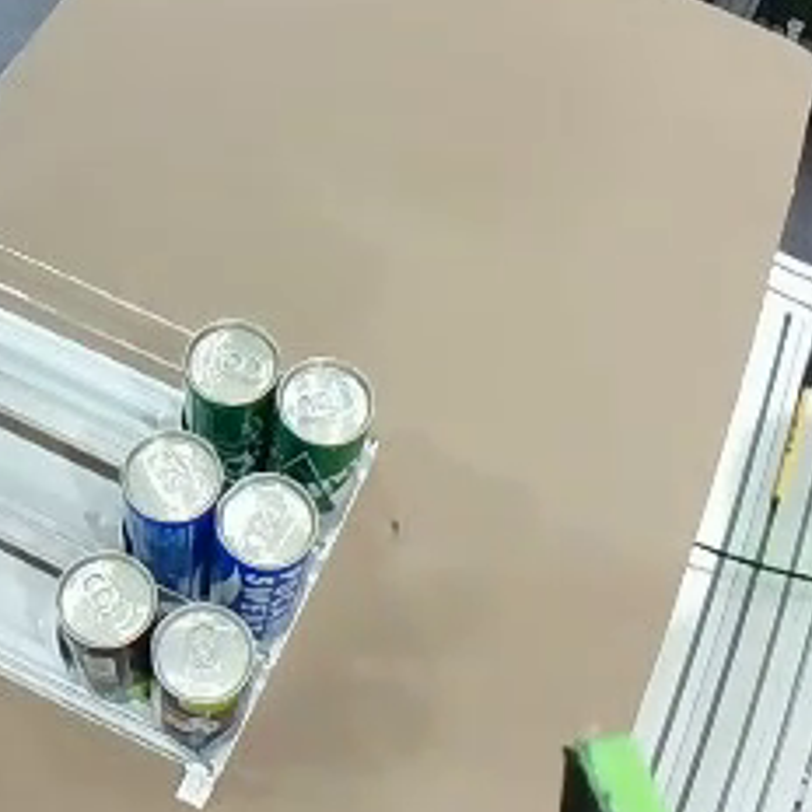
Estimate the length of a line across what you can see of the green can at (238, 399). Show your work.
Actual size ≈ 4.6 cm
Opposite edges: (187, 399), (274, 399)
Size in pixels = 274 - 187 = 87 px
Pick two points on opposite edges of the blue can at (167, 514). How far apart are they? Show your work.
Actual size ≈ 4.4 cm
Opposite edges: (124, 514), (211, 514)
Size in pixels = 211 - 124 = 87 px
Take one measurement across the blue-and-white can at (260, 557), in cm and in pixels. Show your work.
Actual size ≈ 4.7 cm
Opposite edges: (214, 553), (308, 562)
Size in pixels = sqrt((308 - 214)^2 + (562 - 553)^2) = 94 px
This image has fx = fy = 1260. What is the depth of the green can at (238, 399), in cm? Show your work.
Distance = focal length * actual size / size in pixels = 1260 * 4.6 / 87 = 66.6 cm
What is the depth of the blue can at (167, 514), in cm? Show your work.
Distance = focal length * actual size / size in pixels = 1260 * 4.4 / 87 = 63.7 cm
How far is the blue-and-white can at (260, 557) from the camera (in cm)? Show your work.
Distance = focal length * actual size / size in pixels = 1260 * 4.7 / 94 = 63.0 cm
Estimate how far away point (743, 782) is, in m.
0.841
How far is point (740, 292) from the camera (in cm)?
87.6
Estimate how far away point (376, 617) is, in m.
0.754
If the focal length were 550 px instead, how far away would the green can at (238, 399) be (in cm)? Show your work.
Distance = focal length * actual size / size in pixels = 550 * 4.6 / 87 = 29.1 cm
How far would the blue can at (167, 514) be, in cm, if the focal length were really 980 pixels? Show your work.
Distance = focal length * actual size / size in pixels = 980 * 4.4 / 87 = 49.6 cm
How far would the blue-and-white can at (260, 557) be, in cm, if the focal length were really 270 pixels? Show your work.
Distance = focal length * actual size / size in pixels = 270 * 4.7 / 94 = 13.5 cm
